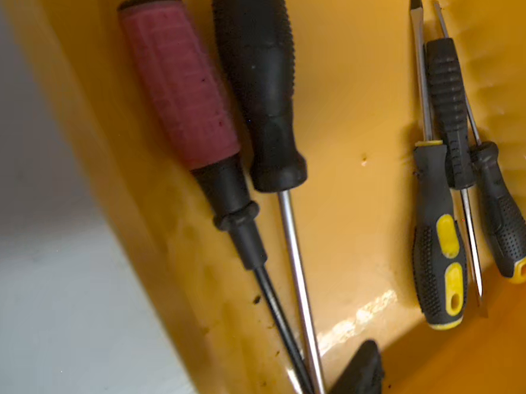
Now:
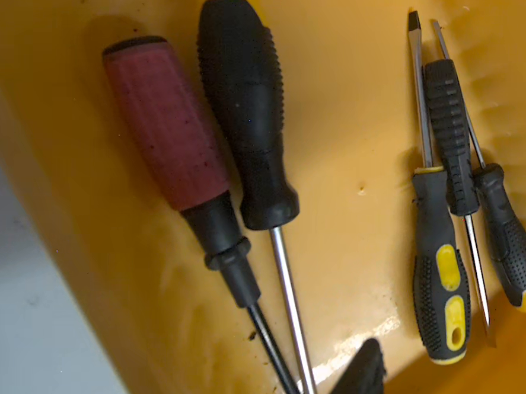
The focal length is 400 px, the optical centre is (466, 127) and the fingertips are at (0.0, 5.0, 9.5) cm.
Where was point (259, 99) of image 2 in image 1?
[273, 63]
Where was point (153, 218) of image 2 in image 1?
[164, 176]
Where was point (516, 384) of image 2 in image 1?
[506, 352]
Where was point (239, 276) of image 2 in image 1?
[248, 238]
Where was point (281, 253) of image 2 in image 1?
[288, 218]
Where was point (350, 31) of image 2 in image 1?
[355, 5]
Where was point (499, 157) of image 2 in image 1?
[493, 135]
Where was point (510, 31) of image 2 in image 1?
[510, 12]
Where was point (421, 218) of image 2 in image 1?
[422, 189]
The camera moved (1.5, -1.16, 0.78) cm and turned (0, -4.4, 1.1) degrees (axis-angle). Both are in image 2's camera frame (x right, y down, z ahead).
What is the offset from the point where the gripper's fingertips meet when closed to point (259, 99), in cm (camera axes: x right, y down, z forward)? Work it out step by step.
Match in image 1: (273, 63)
Lens distortion: small
With the camera's turn undone = (273, 63) rotated by (0, 4.4, -1.1) degrees = (308, 68)
Parallax in x = 308 - 259 = 49 px
Pixels from centre = 308 - 466 = -158 px
Depth = (focal length * move right - pixels from centre * move ahead) / parallax = (400 * 1.5 - (-158) * 0.78) / 49 = (600 - (-123.24)) / 49 = 723.24 / 49 = 14.8 cm
Right of the camera = (x - centre x) * depth / focal length = (259 - 466) * 14.8 / 400 = -7.7 cm
Down from the camera = (y - centre y) * depth / focal length = (99 - 127) * 14.8 / 400 = -1.0 cm
Offset = (right, down, depth) - fingertips = (-7.7, -1.0, 14.8) - (0.0, 5.0, 9.5) = (-7.7, -6.0, 5.3) cm
Between the fingers? no
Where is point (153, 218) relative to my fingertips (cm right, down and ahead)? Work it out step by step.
Match in image 1: (164, 176)
Lens distortion: small
With the camera's turn undone = (164, 176) rotated by (0, 4.4, -1.1) degrees = (211, 179)
Parallax in x = 211 - 153 = 58 px
Pixels from centre = 211 - 466 = -255 px
Depth = (focal length * move right - pixels from centre * move ahead) / parallax = (400 * 1.5 - (-255) * 0.78) / 58 = (600 - (-198.9)) / 58 = 798.9 / 58 = 13.8 cm
Right of the camera ~ -10.9 cm
Down from the camera ~ 2.9 cm
Offset = (right, down, depth) - fingertips = (-10.9, 2.9, 13.8) - (0.0, 5.0, 9.5) = (-10.9, -2.1, 4.3) cm
Between the fingers? no
